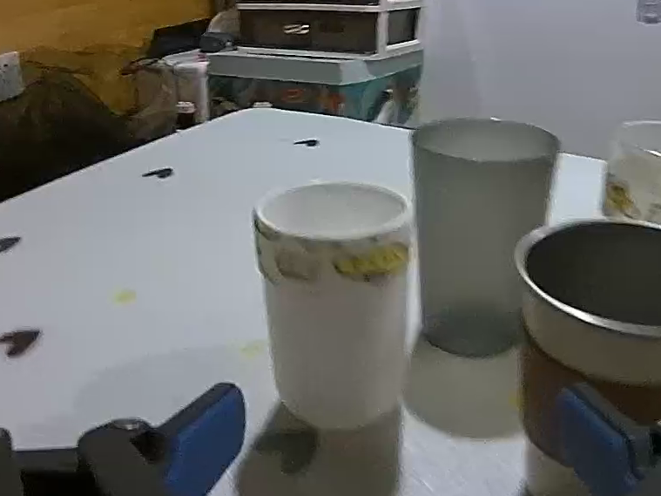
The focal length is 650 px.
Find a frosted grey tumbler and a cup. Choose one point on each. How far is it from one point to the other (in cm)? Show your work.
Frosted grey tumbler: at (482, 176), depth ≈ 29.4 cm
Cup: at (332, 243), depth ≈ 23.9 cm
Gap across the image ≈ 6.9 cm
Depth gap = 29.4 - 23.9 = 5.5 cm
Straight-line distance = √(gap across the image² + depth gap²) = √(6.9² + 5.5²) = 8.8 cm
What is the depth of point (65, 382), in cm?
31.0
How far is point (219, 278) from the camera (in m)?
0.422
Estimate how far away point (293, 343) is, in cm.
26.8
